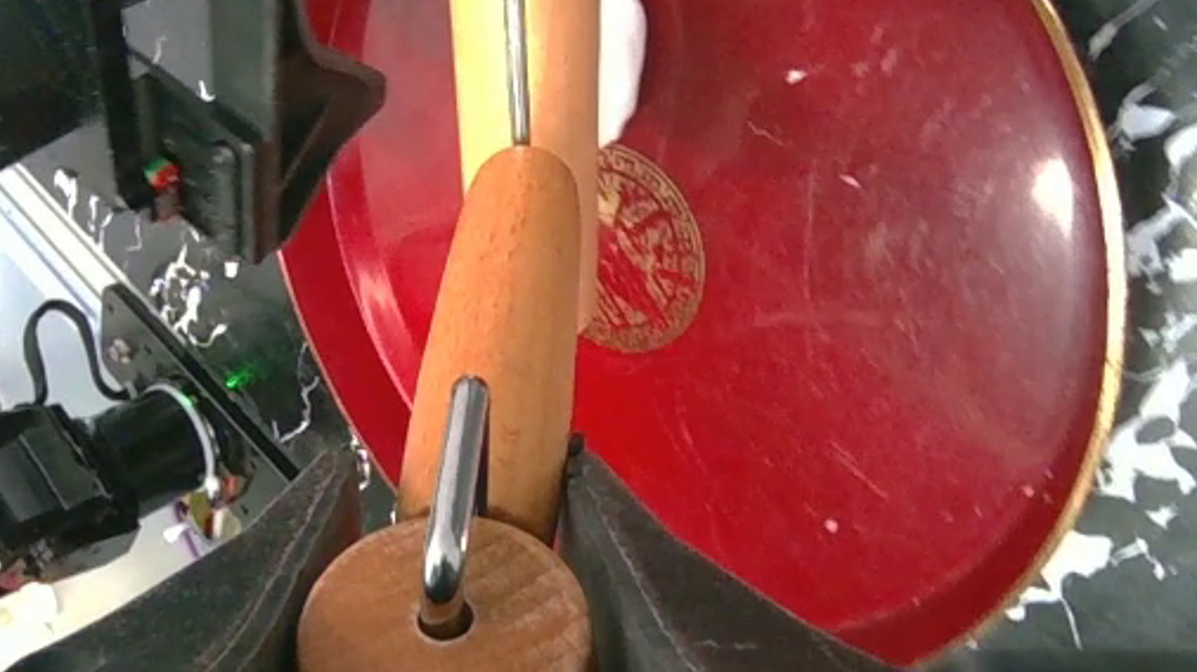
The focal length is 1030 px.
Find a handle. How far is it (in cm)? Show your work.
Pixel: (502, 332)
Edges: (435, 326), (572, 349)
Apparent size = √((572 − 435)² + (349 − 326)²) = 139 px
True size ≈ 2.0 cm
Depth = focal length × true size / apparent size = 1030 × 2.0 / 139 = 14.8 cm
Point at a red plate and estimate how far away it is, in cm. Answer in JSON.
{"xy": [850, 372], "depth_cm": 28.7}
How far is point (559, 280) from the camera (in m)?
0.160
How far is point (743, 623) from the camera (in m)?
0.083
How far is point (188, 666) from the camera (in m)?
0.072
